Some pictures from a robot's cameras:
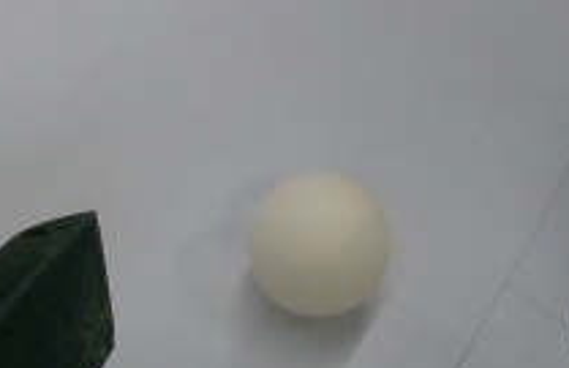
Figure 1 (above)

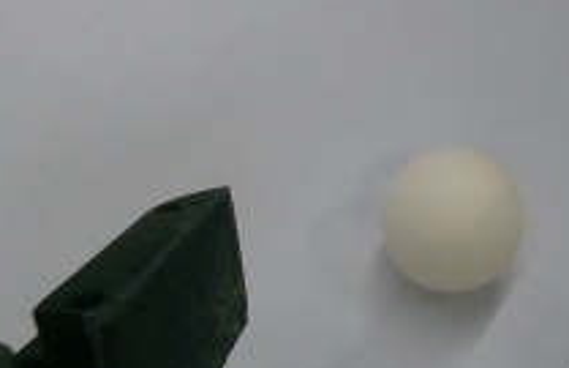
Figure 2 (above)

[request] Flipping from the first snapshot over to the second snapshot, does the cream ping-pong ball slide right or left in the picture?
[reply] right
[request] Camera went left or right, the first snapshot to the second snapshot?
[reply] left
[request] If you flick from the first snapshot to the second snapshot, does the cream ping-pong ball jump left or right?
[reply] right
